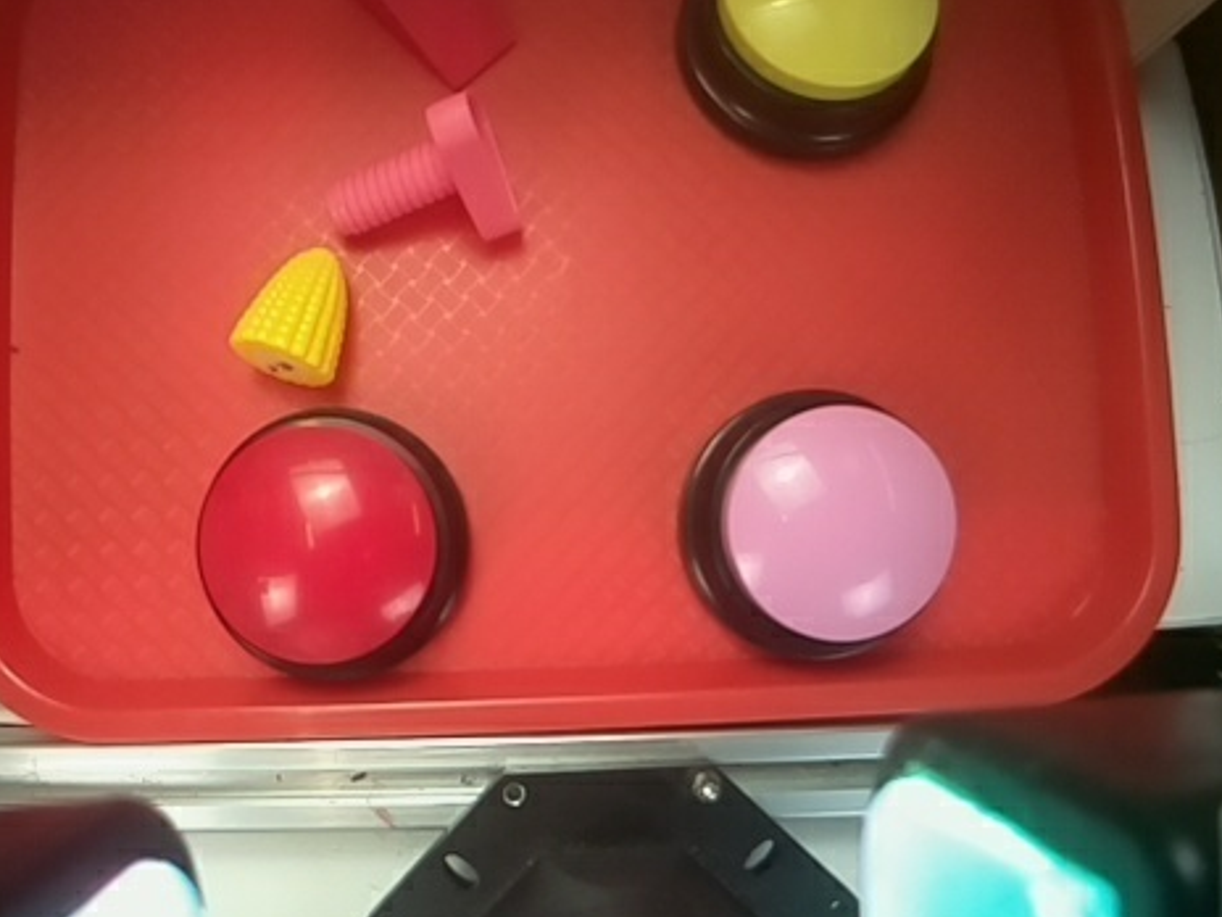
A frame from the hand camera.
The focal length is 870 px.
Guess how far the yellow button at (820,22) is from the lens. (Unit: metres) Around 0.266 metres.
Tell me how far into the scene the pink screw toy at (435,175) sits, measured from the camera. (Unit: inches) I'd estimate 10.7 inches.
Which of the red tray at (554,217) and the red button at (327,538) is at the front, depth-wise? The red button, it seems.
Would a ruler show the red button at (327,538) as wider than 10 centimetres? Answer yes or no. No.
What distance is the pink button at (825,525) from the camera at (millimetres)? About 260 millimetres from the camera.
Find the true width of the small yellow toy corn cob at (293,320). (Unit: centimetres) That'd be about 3.0 centimetres.
